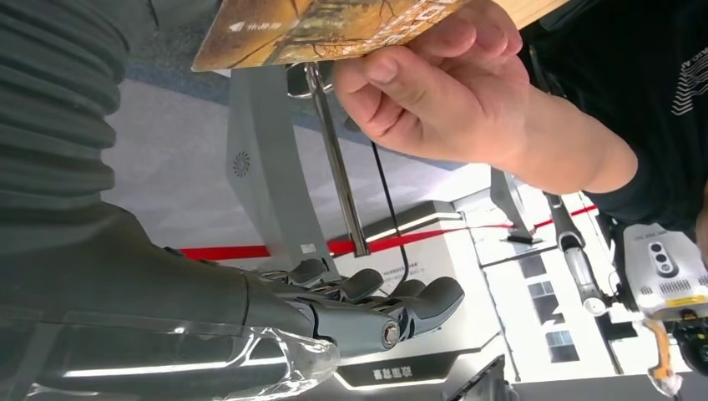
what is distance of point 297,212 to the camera 1.23 metres.
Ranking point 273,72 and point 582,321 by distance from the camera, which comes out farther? Point 582,321.
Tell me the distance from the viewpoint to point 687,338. 1.48 metres.
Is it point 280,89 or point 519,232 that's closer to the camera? Point 280,89.
